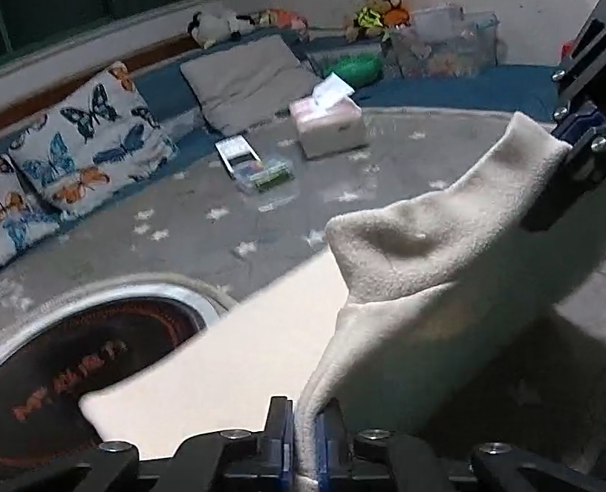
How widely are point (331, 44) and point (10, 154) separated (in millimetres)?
1649

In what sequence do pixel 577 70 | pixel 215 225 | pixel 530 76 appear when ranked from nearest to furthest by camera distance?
pixel 577 70 < pixel 215 225 < pixel 530 76

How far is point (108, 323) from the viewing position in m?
0.475

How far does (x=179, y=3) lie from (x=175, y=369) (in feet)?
10.782

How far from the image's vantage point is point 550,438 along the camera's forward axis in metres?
0.245

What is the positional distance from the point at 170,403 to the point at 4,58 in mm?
2895

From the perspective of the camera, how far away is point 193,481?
0.277 feet

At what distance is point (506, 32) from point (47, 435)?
240.3 centimetres

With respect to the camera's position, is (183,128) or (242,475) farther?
(183,128)

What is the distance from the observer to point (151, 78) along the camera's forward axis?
2337mm

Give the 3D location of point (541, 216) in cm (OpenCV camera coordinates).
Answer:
(9.5, -1.3, 20.6)

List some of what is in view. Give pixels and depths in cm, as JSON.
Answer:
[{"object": "table", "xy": [165, 237], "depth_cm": 60.8}, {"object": "cream fleece garment", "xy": [419, 274], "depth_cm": 16.9}]

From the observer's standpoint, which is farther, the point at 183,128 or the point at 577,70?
the point at 183,128

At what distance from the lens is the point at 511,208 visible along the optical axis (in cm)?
18.9

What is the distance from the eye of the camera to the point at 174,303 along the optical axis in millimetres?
481

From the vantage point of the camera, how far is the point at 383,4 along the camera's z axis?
8.172 ft

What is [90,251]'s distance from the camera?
63.9cm

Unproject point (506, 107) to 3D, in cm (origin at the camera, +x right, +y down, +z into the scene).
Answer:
(69.0, -48.0, 175.7)
